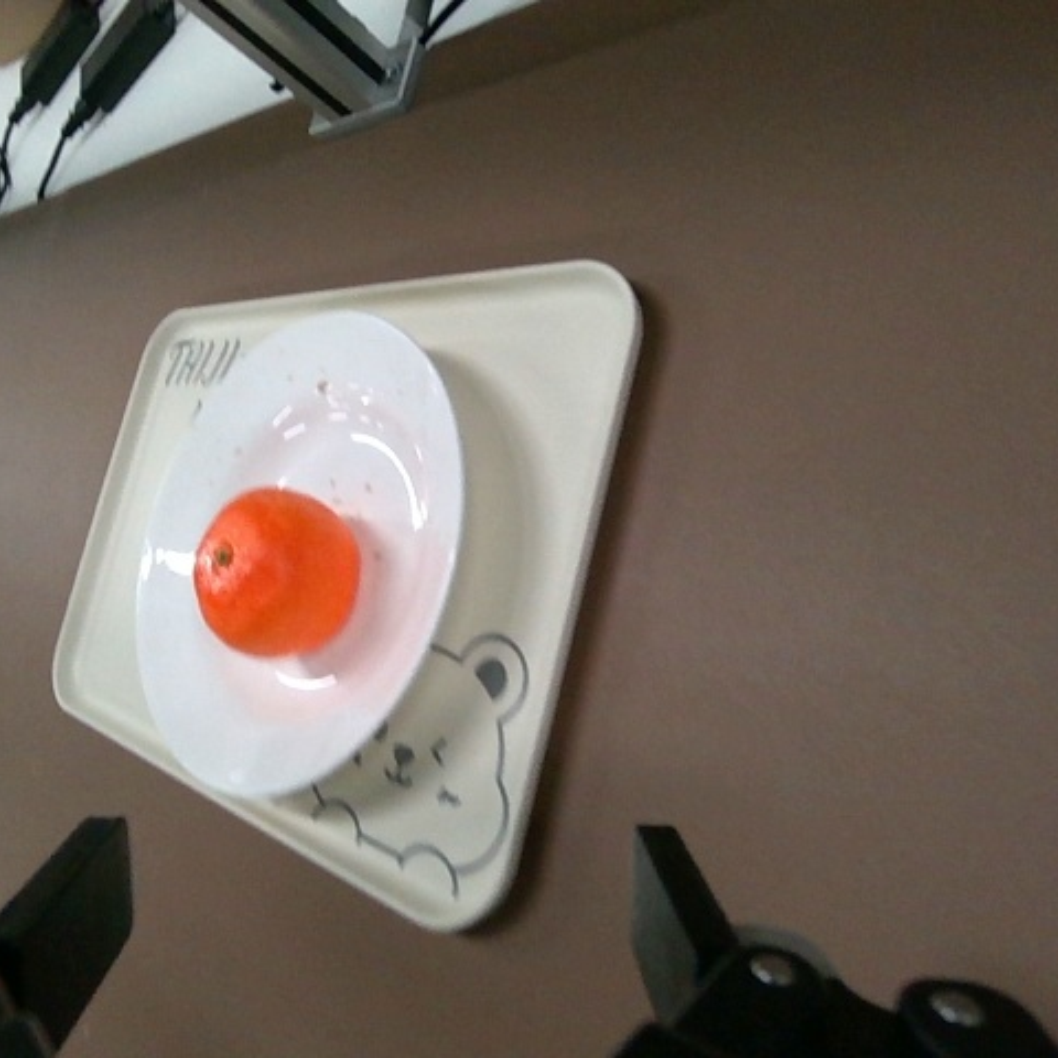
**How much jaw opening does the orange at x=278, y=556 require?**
Approximately 71mm

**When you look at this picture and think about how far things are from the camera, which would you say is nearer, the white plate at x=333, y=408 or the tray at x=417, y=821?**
The tray

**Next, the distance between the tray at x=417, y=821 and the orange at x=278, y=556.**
Approximately 123mm

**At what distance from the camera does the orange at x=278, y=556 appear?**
Approximately 361mm

